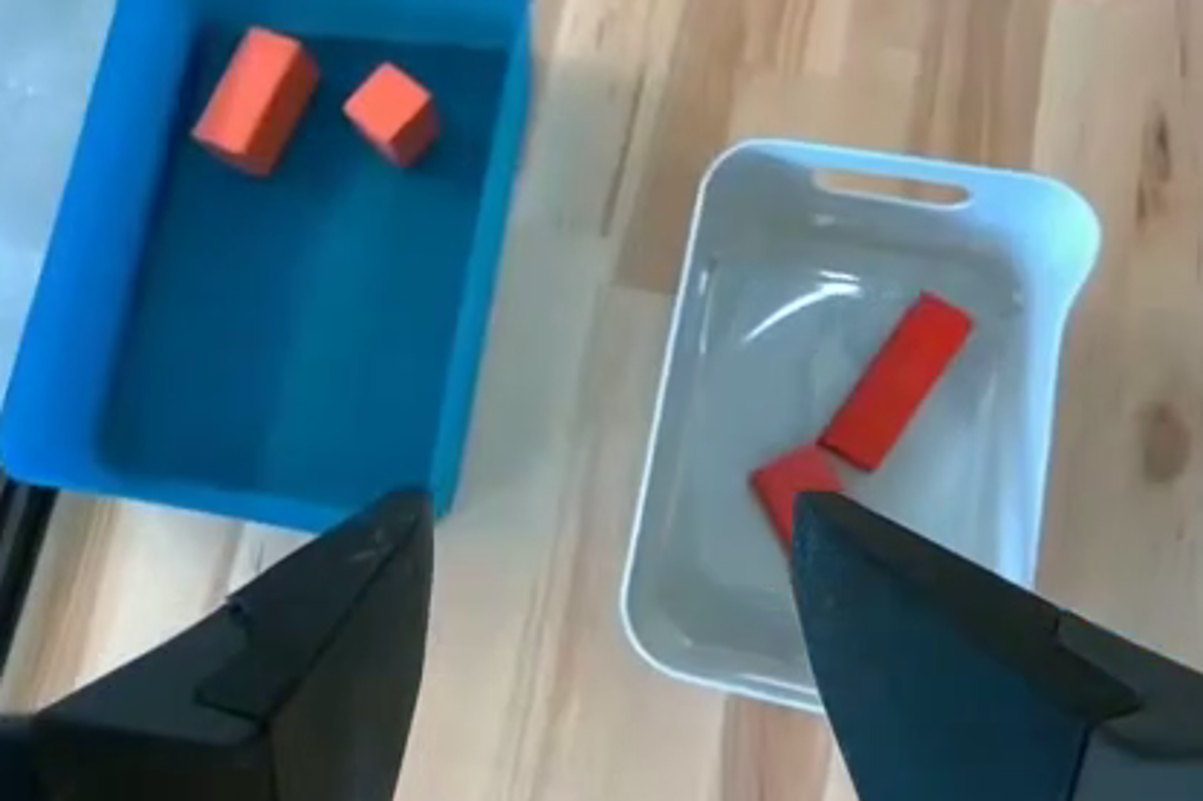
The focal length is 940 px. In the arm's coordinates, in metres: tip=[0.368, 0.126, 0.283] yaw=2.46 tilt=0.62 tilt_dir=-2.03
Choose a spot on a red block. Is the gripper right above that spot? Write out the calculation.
Red block: at (915, 360)
Going straight down, the gripper lands at: (687, 594)
Gap right in the image ≈ 0.095 m
Gap up in the image ≈ 0.091 m
Image right, in the arm's axes = (cos(yaw), sin(yaw)) = (cos(2.46), sin(2.46)) = (-0.777, 0.630)
Image up, in the arm's axes = (-sin(yaw), cos(yaw)) = (-0.630, -0.777)
Move = gap right × image right + gap up × image up = 0.095 × (-0.777, 0.630) + 0.091 × (-0.630, -0.777) = (-0.131, -0.011) m
Target = tip + move = (0.368, 0.126) + (-0.131, -0.011) = (0.237, 0.115) m
Distance to move = √((-0.131)² + (-0.011)²) = 0.131 m
Lined up (within 0.02 m)? 0.131 ≥ 0.02, so no
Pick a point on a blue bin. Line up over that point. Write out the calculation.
Blue bin: at (244, 368)
Going straight down, the gripper lands at: (687, 594)
Gap right in the image ≈ -0.200 m
Gap up in the image ≈ 0.104 m
Image right, in the arm's axes = (cos(yaw), sin(yaw)) = (cos(2.46), sin(2.46)) = (-0.777, 0.630)
Image up, in the arm's axes = (-sin(yaw), cos(yaw)) = (-0.630, -0.777)
Move = gap right × image right + gap up × image up = -0.200 × (-0.777, 0.630) + 0.104 × (-0.630, -0.777) = (0.090, -0.207) m
Target = tip + move = (0.368, 0.126) + (0.090, -0.207) = (0.458, -0.081) m
Distance to move = √(0.090² + (-0.207)²) = 0.226 m
Lined up before the move (within 0.02 m)? 0.226 ≥ 0.02, so no
